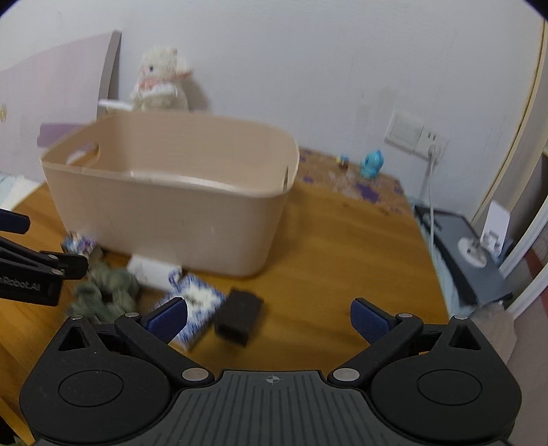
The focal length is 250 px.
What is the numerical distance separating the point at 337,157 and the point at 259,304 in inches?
17.82

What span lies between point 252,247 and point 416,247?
0.311 m

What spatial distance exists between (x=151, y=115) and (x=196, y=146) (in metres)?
0.090

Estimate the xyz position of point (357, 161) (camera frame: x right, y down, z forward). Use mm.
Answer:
(219, -204, 610)

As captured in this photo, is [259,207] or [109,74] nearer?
[259,207]

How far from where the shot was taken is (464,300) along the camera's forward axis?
0.411 m

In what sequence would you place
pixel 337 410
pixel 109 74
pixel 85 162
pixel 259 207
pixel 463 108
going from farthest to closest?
pixel 109 74
pixel 463 108
pixel 85 162
pixel 259 207
pixel 337 410

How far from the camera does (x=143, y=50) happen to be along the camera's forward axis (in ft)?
1.599

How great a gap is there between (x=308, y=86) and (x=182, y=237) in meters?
0.491

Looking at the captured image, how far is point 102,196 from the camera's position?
192 millimetres

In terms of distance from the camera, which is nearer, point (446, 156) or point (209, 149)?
point (209, 149)

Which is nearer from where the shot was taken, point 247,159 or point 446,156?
point 247,159

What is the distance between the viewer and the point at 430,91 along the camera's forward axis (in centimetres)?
44.8

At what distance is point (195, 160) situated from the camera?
0.370 metres

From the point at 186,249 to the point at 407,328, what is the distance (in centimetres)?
20.3

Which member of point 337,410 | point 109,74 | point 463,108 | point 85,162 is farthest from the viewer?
point 109,74

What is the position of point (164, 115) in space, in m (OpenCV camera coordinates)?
(-0.159, -0.187, 0.325)

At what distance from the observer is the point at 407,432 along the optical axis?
3.5cm

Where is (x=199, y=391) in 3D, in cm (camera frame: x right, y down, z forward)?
(-1.7, 3.5, 5.0)

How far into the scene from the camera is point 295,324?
0.246m

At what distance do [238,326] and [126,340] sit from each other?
0.136 metres

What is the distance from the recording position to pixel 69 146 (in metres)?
0.235

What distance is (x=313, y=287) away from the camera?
28.6 centimetres
